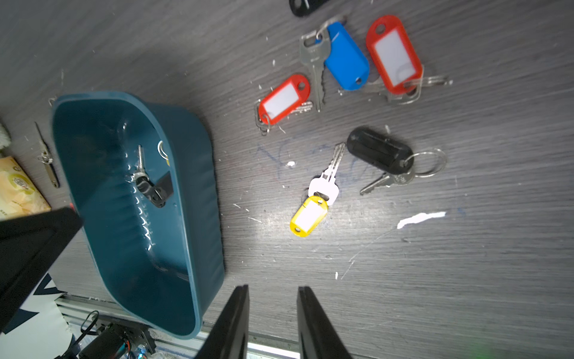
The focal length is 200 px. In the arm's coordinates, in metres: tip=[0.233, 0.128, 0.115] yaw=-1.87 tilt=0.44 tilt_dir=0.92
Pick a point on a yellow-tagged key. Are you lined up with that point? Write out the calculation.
Yellow-tagged key: at (311, 212)
Spot straight below the gripper: (324, 206)
Error right in the image ≈ -0.011 m
Error up in the image ≈ -0.008 m
Image right, in the arm's axes = (cos(yaw), sin(yaw)) = (cos(-1.87), sin(-1.87)) = (-0.295, -0.956)
Image up, in the arm's axes = (-sin(yaw), cos(yaw)) = (0.956, -0.295)
Move = error right × image right + error up × image up = -0.011 × (-0.295, -0.956) + (-0.008) × (0.956, -0.295) = (-0.004, 0.013) m
Goal = tip + move = (0.233, 0.128) + (-0.004, 0.013) = (0.229, 0.141) m
Distance to move = √((-0.004)² + 0.013²) = 0.014 m
Lined up (within 0.02 m)? 0.014 < 0.02, so yes
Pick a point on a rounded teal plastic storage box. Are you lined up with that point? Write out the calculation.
Rounded teal plastic storage box: at (156, 248)
Spot straight below the gripper: (324, 206)
Error right in the image ≈ -0.234 m
Error up in the image ≈ -0.103 m
Image right, in the arm's axes = (cos(yaw), sin(yaw)) = (cos(-1.87), sin(-1.87)) = (-0.295, -0.956)
Image up, in the arm's axes = (-sin(yaw), cos(yaw)) = (0.956, -0.295)
Move = error right × image right + error up × image up = -0.234 × (-0.295, -0.956) + (-0.103) × (0.956, -0.295) = (-0.029, 0.254) m
Goal = tip + move = (0.233, 0.128) + (-0.029, 0.254) = (0.204, 0.382) m
Distance to move = √((-0.029)² + 0.254²) = 0.256 m
Lined up (within 0.02 m)? 0.256 ≥ 0.02, so no
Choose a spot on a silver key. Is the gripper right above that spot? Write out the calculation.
Silver key: at (314, 54)
Spot straight below the gripper: (324, 206)
Error right in the image ≈ -0.016 m
Error up in the image ≈ 0.115 m
Image right, in the arm's axes = (cos(yaw), sin(yaw)) = (cos(-1.87), sin(-1.87)) = (-0.295, -0.956)
Image up, in the arm's axes = (-sin(yaw), cos(yaw)) = (0.956, -0.295)
Move = error right × image right + error up × image up = -0.016 × (-0.295, -0.956) + 0.115 × (0.956, -0.295) = (0.115, -0.019) m
Goal = tip + move = (0.233, 0.128) + (0.115, -0.019) = (0.348, 0.109) m
Distance to move = √(0.115² + (-0.019)²) = 0.117 m
Lined up (within 0.02 m)? 0.117 ≥ 0.02, so no
